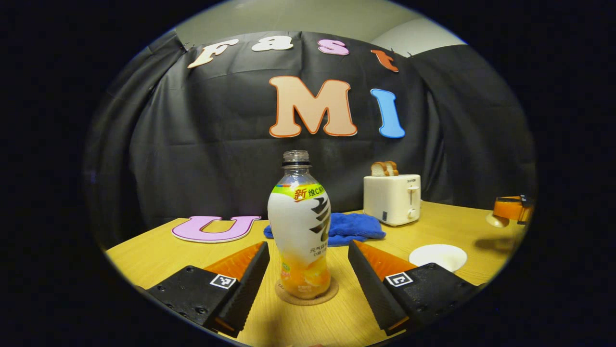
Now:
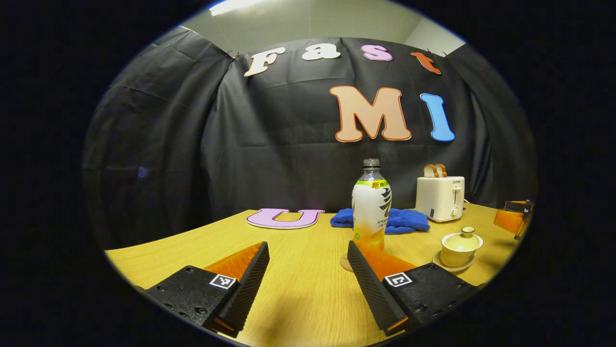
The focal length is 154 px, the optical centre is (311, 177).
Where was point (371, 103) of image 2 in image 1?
[315, 95]
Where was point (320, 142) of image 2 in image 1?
[253, 138]
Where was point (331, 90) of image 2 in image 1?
[271, 81]
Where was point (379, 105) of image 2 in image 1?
[323, 98]
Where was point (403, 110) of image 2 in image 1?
[350, 104]
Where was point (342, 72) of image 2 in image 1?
[289, 62]
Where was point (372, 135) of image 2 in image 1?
[312, 129]
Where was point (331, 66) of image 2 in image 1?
[279, 57]
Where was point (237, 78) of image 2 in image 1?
[180, 70]
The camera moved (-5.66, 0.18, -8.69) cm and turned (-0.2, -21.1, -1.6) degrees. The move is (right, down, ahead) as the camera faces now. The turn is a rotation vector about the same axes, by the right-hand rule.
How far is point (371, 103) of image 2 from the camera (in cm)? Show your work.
In image 1: (315, 95)
Lens distortion: too large to triangulate
Estimated depth ≈ 64.9 cm
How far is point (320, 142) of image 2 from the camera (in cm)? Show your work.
In image 1: (253, 138)
Lens distortion: too large to triangulate
Estimated depth ≈ 73.9 cm
